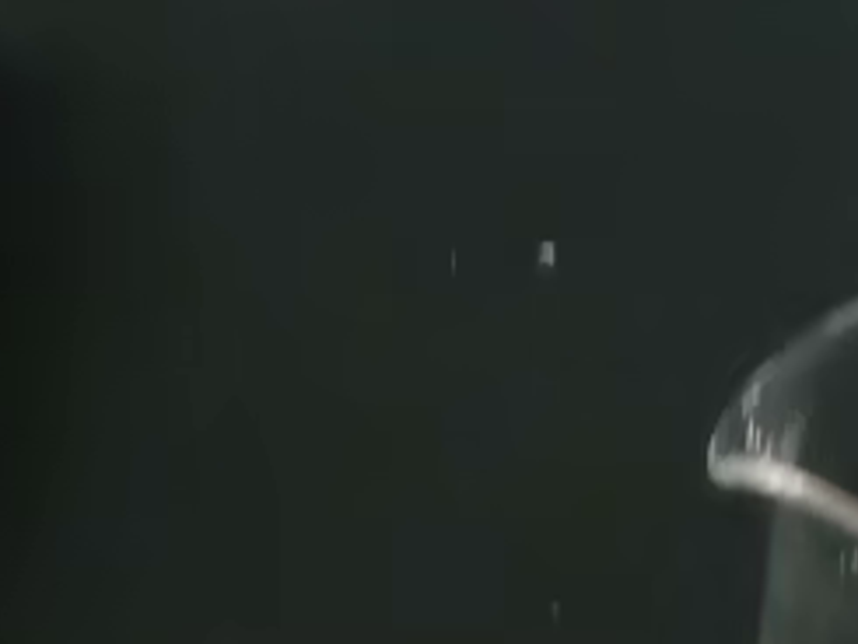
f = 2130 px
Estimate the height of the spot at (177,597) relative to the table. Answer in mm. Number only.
0
